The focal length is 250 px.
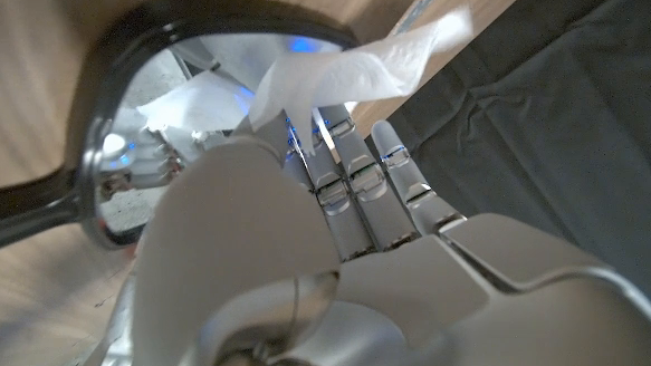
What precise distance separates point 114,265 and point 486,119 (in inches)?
18.82

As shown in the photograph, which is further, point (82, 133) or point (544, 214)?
point (544, 214)

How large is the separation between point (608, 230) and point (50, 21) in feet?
1.803

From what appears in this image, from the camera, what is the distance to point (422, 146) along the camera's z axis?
1.565ft

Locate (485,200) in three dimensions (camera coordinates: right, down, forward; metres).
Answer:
(0.282, 0.028, 0.438)

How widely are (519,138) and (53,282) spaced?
51.1 centimetres

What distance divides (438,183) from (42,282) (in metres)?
0.507

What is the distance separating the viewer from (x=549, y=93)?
0.342 m

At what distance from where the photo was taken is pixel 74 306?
0.536 ft

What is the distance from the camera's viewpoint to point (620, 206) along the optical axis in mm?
334

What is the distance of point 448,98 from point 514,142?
0.117 meters

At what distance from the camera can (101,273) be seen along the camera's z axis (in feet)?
0.488

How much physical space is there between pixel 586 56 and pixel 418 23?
326 millimetres

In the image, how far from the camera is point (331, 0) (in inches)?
3.29

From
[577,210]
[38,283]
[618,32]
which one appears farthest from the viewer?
[577,210]

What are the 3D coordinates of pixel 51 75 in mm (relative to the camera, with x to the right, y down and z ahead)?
(-56, -20, 51)

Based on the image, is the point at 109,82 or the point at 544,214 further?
the point at 544,214

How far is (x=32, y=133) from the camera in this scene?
2.28 inches

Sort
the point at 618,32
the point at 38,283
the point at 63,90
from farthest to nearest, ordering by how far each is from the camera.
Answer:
the point at 618,32 → the point at 38,283 → the point at 63,90

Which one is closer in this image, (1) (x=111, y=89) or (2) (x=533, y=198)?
(1) (x=111, y=89)

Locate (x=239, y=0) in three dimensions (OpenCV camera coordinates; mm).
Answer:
(-22, -43, 64)

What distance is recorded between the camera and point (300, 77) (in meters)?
0.097

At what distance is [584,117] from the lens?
1.077 feet
